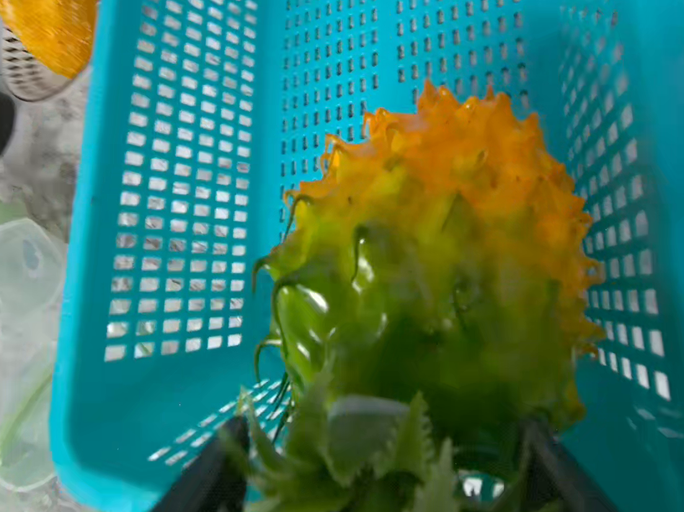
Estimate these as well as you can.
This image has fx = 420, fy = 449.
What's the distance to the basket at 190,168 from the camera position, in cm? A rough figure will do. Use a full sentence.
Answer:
In this image, the depth of the basket at 190,168 is roughly 22 centimetres.
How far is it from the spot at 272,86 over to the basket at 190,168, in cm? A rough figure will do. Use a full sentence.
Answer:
The distance from the spot at 272,86 to the basket at 190,168 is 8 centimetres.
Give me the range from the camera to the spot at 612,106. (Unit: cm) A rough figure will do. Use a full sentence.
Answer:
The scene depth at the spot at 612,106 is 13 centimetres.
